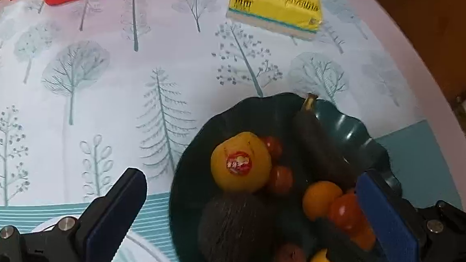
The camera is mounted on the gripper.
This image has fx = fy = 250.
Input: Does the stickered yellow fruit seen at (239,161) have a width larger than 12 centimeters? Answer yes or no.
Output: No
